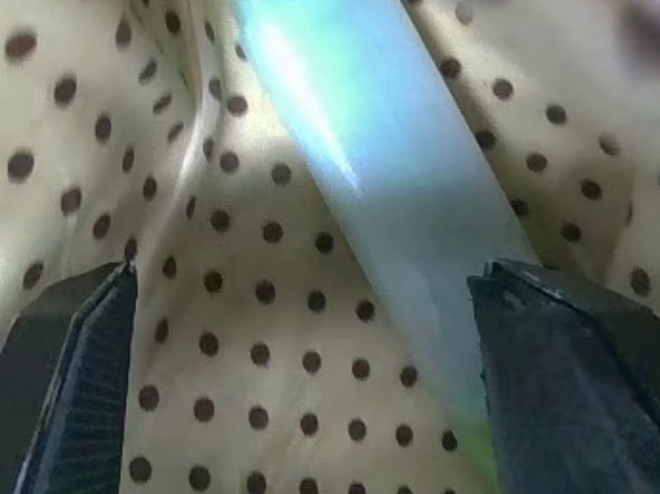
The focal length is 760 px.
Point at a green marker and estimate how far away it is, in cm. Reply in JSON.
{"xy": [370, 159], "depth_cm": 12.4}
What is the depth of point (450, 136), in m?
0.125
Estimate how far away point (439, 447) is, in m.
0.134
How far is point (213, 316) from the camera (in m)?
0.133
